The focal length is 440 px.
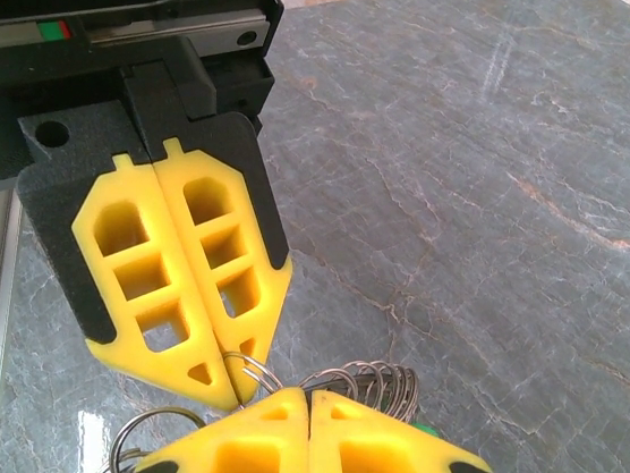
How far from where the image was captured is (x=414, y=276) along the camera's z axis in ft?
1.001

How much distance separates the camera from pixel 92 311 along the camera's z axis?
0.302ft

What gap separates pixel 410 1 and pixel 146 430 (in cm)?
57.3

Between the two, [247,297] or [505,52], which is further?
[505,52]

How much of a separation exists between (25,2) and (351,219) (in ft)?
0.866

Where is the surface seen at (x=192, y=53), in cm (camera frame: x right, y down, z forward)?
(-3.0, -4.5, 10.9)

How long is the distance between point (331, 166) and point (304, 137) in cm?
4.6

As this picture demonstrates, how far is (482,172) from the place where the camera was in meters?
0.370

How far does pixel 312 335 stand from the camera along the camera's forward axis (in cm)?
27.8

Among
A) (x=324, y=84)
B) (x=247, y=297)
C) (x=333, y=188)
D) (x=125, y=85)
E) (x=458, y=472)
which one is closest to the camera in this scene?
(x=458, y=472)

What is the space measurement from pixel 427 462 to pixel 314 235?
0.886 feet

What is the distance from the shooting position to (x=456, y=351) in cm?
27.0

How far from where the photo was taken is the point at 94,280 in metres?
0.092

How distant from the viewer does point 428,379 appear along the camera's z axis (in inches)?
10.18

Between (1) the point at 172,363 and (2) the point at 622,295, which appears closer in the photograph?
(1) the point at 172,363

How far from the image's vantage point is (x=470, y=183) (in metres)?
0.363

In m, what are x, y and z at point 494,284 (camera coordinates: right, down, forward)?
(0.122, 0.032, 0.300)

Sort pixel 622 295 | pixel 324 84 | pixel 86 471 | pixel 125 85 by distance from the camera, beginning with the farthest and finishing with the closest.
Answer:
1. pixel 324 84
2. pixel 622 295
3. pixel 86 471
4. pixel 125 85

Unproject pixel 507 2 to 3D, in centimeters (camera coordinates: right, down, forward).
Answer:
(24.6, -29.9, 57.2)

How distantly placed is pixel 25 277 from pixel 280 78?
11.87 inches

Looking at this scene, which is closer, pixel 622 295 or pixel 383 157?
pixel 622 295

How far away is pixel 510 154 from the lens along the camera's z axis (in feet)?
1.257

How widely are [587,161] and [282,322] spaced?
0.966 feet
